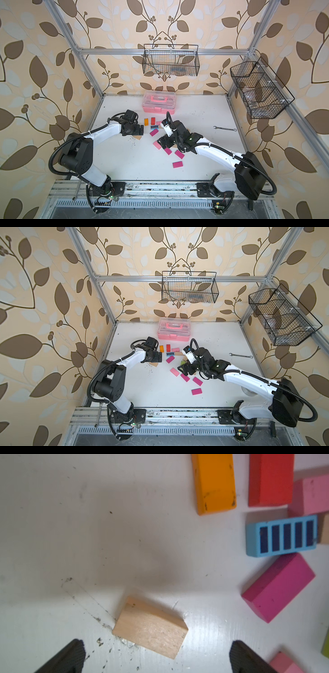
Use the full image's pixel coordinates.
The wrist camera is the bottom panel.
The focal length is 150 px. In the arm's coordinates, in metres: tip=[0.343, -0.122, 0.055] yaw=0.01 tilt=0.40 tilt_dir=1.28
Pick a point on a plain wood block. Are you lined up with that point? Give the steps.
Plain wood block: pixel (150, 628)
Going straight down, the gripper lands at: (153, 622)
Offset right in the picture: about -0.003 m
Offset up in the picture: about -0.005 m
Picture right, in the arm's axes = (cos(yaw), sin(yaw)) = (cos(0.01), sin(0.01)) = (1.000, 0.010)
Picture up, in the arm's axes = (-sin(yaw), cos(yaw)) = (-0.010, 1.000)
Move = offset right * picture right + offset up * picture up = -0.003 * (1.000, 0.010) + (-0.005) * (-0.010, 1.000) = (-0.003, -0.005) m
Goal = tip + move = (0.343, -0.122) + (-0.003, -0.005) = (0.340, -0.127) m
Length of the move = sqrt((-0.003)^2 + (-0.005)^2) = 0.006 m
Lined up (within 0.02 m)? 0.006 < 0.02, so yes
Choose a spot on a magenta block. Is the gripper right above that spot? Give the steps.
Magenta block: pixel (278, 588)
Going straight down, the gripper lands at: (153, 622)
Offset right in the picture: about 0.110 m
Offset up in the picture: about 0.024 m
Picture right, in the arm's axes = (cos(yaw), sin(yaw)) = (cos(0.01), sin(0.01)) = (1.000, 0.010)
Picture up, in the arm's axes = (-sin(yaw), cos(yaw)) = (-0.010, 1.000)
Move = offset right * picture right + offset up * picture up = 0.110 * (1.000, 0.010) + 0.024 * (-0.010, 1.000) = (0.110, 0.025) m
Goal = tip + move = (0.343, -0.122) + (0.110, 0.025) = (0.453, -0.097) m
Length of the move = sqrt(0.110^2 + 0.025^2) = 0.113 m
Lined up (within 0.02 m)? 0.113 >= 0.02, so no
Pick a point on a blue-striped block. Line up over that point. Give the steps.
Blue-striped block: pixel (281, 535)
Going straight down, the gripper lands at: (153, 622)
Offset right in the picture: about 0.110 m
Offset up in the picture: about 0.067 m
Picture right, in the arm's axes = (cos(yaw), sin(yaw)) = (cos(0.01), sin(0.01)) = (1.000, 0.010)
Picture up, in the arm's axes = (-sin(yaw), cos(yaw)) = (-0.010, 1.000)
Move = offset right * picture right + offset up * picture up = 0.110 * (1.000, 0.010) + 0.067 * (-0.010, 1.000) = (0.109, 0.068) m
Goal = tip + move = (0.343, -0.122) + (0.109, 0.068) = (0.452, -0.054) m
Length of the move = sqrt(0.109^2 + 0.068^2) = 0.128 m
Lined up before moving (within 0.02 m)? 0.128 >= 0.02, so no
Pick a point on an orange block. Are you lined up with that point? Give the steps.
Orange block: pixel (214, 471)
Going straight down, the gripper lands at: (153, 622)
Offset right in the picture: about 0.048 m
Offset up in the picture: about 0.114 m
Picture right, in the arm's axes = (cos(yaw), sin(yaw)) = (cos(0.01), sin(0.01)) = (1.000, 0.010)
Picture up, in the arm's axes = (-sin(yaw), cos(yaw)) = (-0.010, 1.000)
Move = offset right * picture right + offset up * picture up = 0.048 * (1.000, 0.010) + 0.114 * (-0.010, 1.000) = (0.047, 0.114) m
Goal = tip + move = (0.343, -0.122) + (0.047, 0.114) = (0.390, -0.008) m
Length of the move = sqrt(0.047^2 + 0.114^2) = 0.123 m
Lined up (within 0.02 m)? 0.123 >= 0.02, so no
